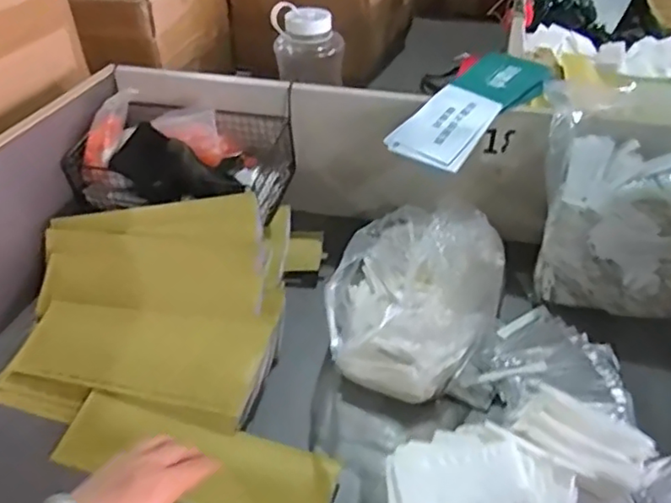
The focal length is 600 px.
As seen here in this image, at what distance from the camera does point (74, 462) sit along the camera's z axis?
589mm

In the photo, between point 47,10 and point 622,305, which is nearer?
point 622,305

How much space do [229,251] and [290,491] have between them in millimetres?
278

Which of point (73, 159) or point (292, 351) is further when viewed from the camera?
point (73, 159)

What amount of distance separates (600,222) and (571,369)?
0.570 feet

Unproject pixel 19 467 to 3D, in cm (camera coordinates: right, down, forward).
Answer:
(-34.1, 23.4, 64.6)

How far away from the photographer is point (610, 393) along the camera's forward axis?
62.2cm

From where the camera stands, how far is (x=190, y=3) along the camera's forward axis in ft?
3.801

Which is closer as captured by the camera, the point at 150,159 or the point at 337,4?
the point at 150,159

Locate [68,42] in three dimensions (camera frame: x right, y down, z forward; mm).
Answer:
(-393, -308, 886)

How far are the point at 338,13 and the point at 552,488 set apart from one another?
100.8 centimetres

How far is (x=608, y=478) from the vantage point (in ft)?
1.673

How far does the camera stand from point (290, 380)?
0.674m

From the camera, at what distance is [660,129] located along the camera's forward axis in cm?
70.8

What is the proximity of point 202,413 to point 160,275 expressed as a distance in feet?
0.593

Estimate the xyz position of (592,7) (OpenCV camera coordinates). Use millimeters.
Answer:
(623, -591, 1445)

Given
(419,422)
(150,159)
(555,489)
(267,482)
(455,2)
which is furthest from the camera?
(455,2)

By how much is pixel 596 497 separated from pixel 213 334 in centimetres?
41.1

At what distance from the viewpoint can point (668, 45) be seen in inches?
50.88

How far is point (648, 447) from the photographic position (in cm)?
51.7

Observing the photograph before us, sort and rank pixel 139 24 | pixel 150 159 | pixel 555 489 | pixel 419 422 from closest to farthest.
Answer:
pixel 555 489, pixel 419 422, pixel 150 159, pixel 139 24

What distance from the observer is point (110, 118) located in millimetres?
792

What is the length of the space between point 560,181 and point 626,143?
3.58 inches
